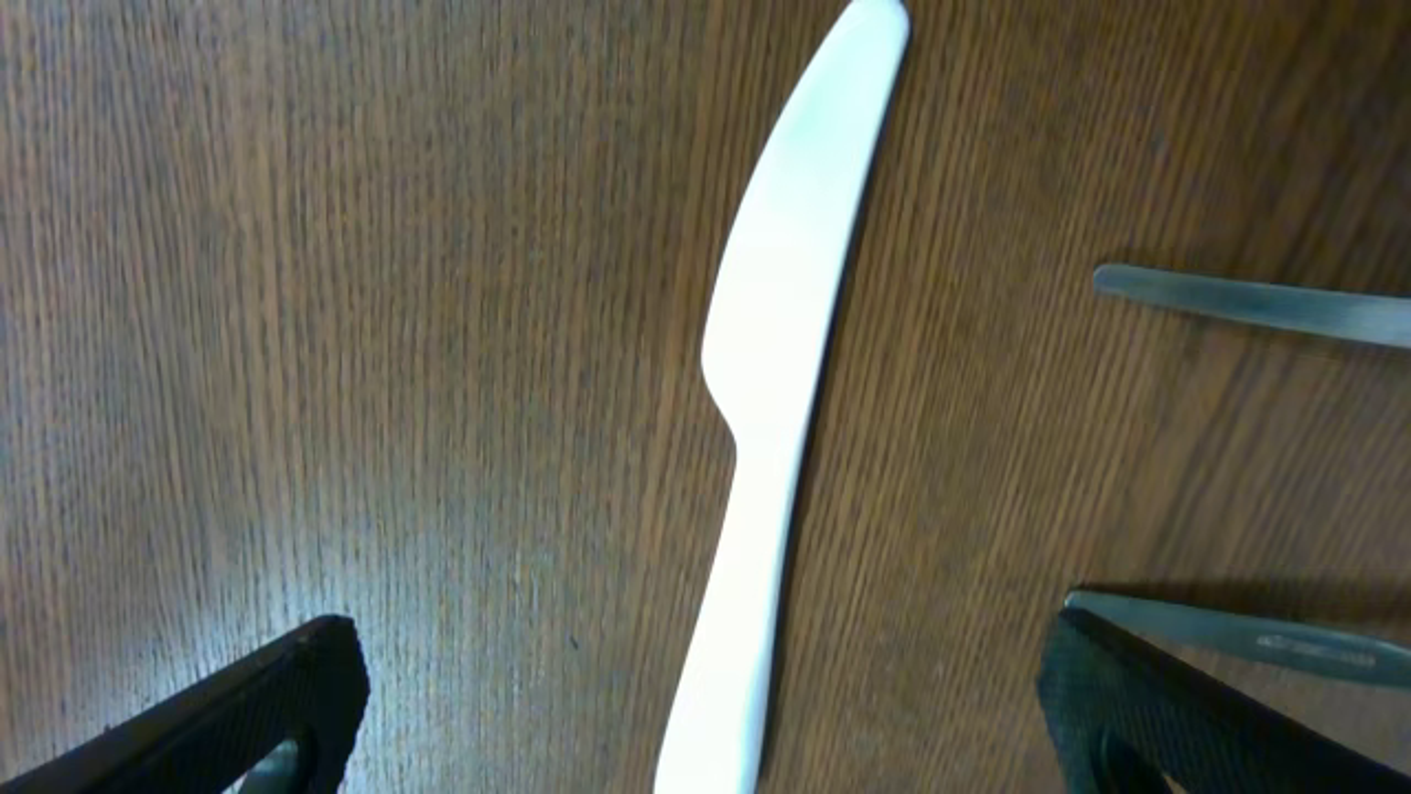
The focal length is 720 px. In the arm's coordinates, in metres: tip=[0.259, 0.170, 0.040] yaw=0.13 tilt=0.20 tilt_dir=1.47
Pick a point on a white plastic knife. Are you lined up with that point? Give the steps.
White plastic knife: at (770, 398)
Where the gripper would land: (690, 499)
Error right in the picture ≈ 0.014 m
Error up in the picture ≈ 0.022 m
Picture right, in the arm's axes = (cos(yaw), sin(yaw)) = (cos(0.13), sin(0.13)) = (0.992, 0.130)
Picture up, in the arm's axes = (-sin(yaw), cos(yaw)) = (-0.130, 0.992)
Move = error right · picture right + error up · picture up = 0.014 · (0.992, 0.130) + 0.022 · (-0.130, 0.992) = (0.011, 0.024) m
New position = tip + move = (0.259, 0.170) + (0.011, 0.024) = (0.270, 0.194) m
Length of the move = √(0.011² + 0.024²) = 0.026 m
Lined up (within 0.02 m)? 0.026 ≥ 0.02, so no
